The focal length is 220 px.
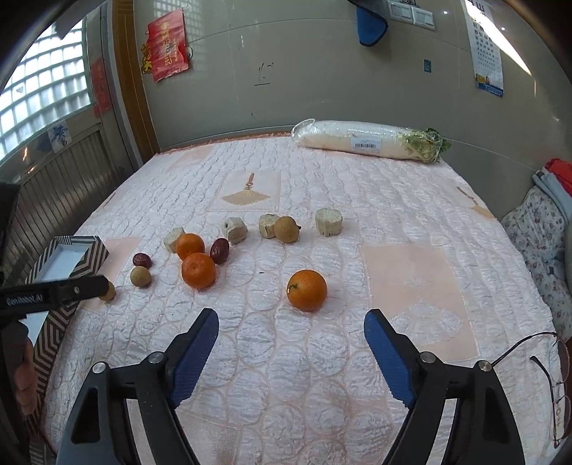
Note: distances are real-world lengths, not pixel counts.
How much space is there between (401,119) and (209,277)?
30.37 inches

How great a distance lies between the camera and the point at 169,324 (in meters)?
0.17

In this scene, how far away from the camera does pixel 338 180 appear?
1.085 feet

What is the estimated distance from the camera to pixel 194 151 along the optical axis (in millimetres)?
529

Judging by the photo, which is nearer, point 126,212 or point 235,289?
point 235,289

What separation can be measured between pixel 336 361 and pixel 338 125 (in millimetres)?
413

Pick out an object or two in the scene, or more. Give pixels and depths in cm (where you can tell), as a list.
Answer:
- eyeglasses (558, 386)
- wrapped radish (365, 141): 36.7 cm

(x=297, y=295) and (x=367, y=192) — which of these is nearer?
(x=297, y=295)

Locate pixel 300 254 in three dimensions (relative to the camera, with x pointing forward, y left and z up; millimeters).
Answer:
(224, -13, 0)

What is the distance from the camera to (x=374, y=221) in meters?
0.25

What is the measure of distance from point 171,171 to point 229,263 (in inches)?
14.94

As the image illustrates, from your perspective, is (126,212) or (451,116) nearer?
(126,212)

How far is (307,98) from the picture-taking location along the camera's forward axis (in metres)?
0.58

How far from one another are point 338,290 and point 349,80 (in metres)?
0.68

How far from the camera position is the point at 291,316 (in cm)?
17.4

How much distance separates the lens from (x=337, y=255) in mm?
217

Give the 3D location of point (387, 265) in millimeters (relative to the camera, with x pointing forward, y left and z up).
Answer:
(202, -99, -11)

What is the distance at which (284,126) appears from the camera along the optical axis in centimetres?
65.5
